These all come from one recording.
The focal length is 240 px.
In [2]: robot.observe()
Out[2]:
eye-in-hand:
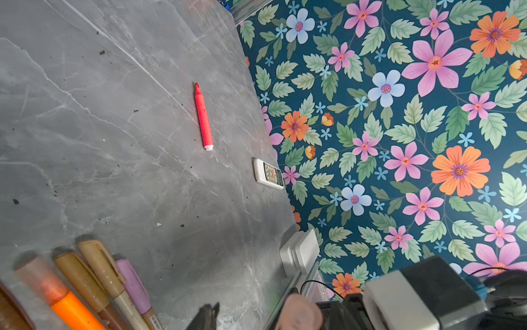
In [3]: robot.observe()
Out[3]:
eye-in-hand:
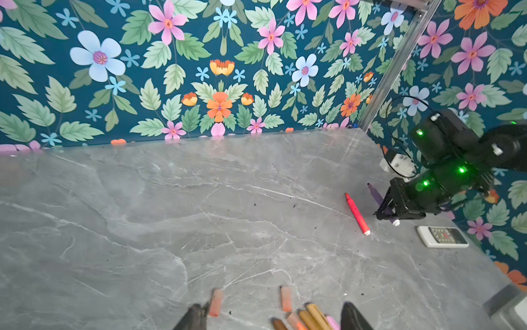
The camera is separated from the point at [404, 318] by 16.5 inches.
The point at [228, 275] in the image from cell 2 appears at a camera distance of 15.0 inches.
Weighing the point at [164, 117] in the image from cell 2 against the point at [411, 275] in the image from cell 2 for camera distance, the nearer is the point at [411, 275] in the image from cell 2.
